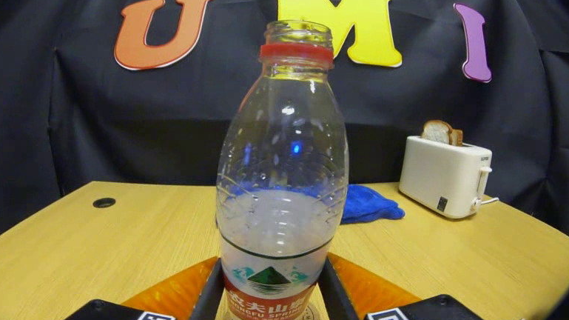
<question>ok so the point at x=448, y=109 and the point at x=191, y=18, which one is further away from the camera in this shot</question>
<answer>point at x=448, y=109</answer>
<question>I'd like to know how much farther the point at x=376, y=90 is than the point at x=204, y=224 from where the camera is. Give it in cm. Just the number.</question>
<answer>16.4</answer>
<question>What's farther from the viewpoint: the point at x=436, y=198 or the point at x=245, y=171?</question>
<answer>point at x=436, y=198</answer>
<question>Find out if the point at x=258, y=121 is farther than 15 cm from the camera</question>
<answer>no</answer>
